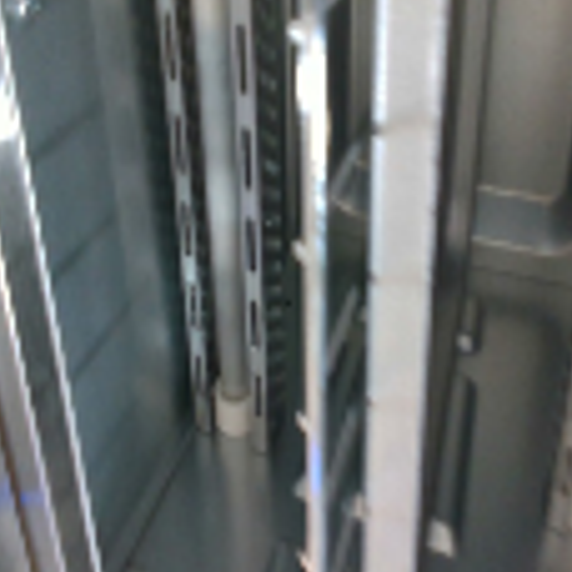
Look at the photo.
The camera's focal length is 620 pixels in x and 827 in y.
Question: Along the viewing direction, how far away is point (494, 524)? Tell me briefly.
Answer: I'd estimate 217 mm.

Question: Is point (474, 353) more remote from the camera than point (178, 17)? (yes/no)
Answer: Yes.

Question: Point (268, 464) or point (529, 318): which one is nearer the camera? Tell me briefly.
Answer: Should be point (268, 464).

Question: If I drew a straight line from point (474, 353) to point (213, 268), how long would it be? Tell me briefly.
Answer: I'd say 125 mm.

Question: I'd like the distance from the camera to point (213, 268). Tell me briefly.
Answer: Depth: 223 mm.

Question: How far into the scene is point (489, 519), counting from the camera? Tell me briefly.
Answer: It's roughly 219 mm from the lens.

